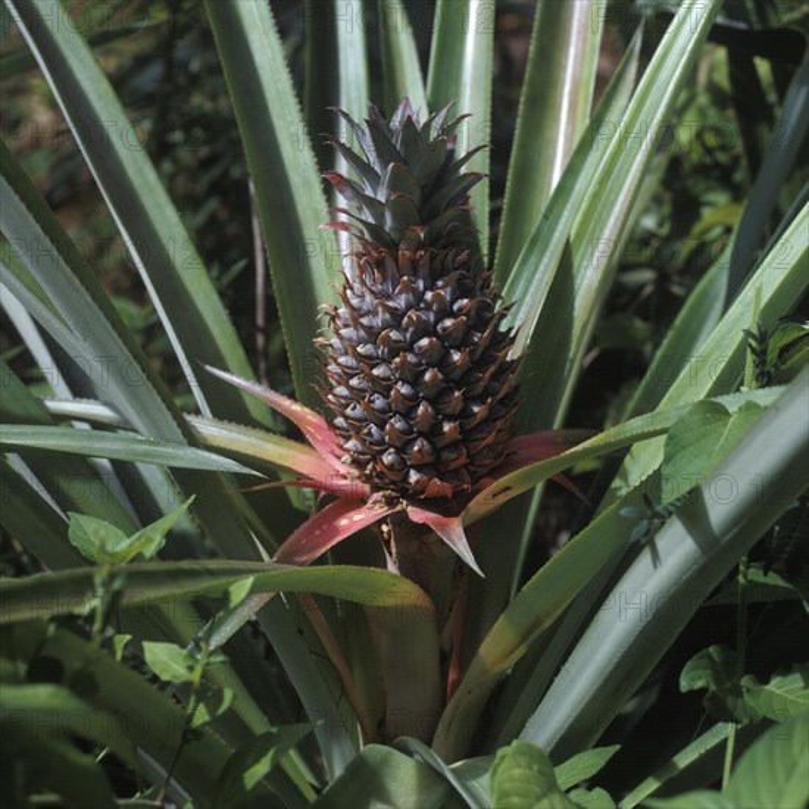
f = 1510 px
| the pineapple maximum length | 0.224 m |
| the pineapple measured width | 0.099 m |
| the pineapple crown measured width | 0.089 m |
